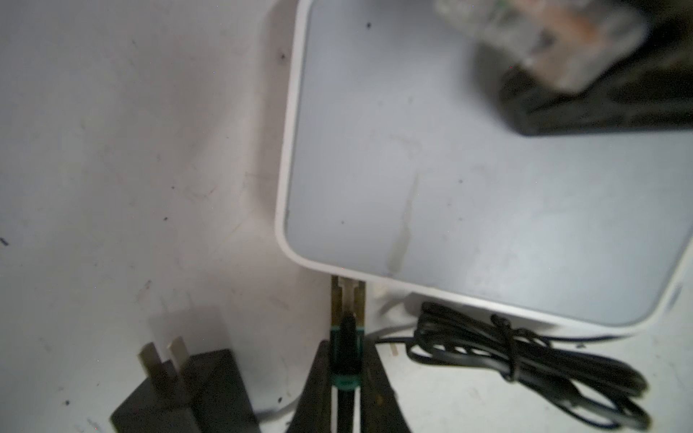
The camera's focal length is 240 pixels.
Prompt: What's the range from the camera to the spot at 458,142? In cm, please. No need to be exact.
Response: 7

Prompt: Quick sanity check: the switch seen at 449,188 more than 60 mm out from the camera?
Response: Yes

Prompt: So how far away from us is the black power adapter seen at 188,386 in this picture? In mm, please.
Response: 89

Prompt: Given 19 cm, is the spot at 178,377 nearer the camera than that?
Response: Yes

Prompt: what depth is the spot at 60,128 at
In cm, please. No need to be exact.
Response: 9

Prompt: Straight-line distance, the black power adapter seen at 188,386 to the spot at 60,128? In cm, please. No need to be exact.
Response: 10

